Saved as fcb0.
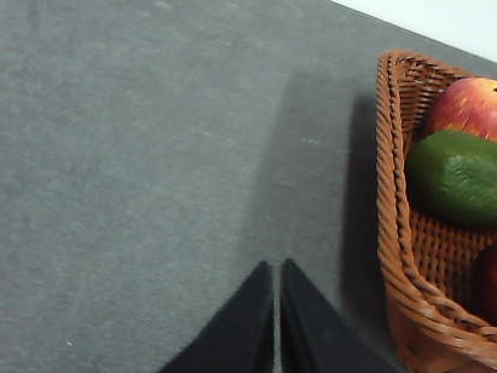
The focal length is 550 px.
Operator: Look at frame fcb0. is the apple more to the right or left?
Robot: Right
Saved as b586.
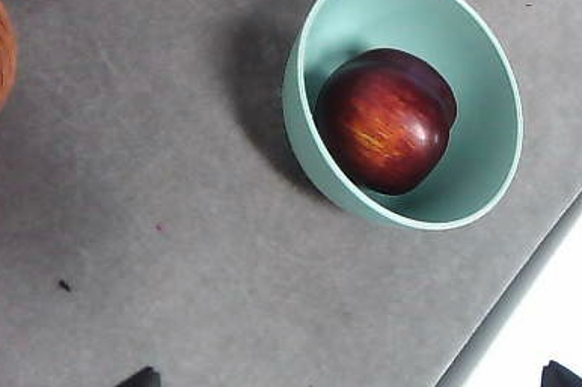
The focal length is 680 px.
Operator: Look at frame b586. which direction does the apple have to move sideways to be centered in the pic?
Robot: Left
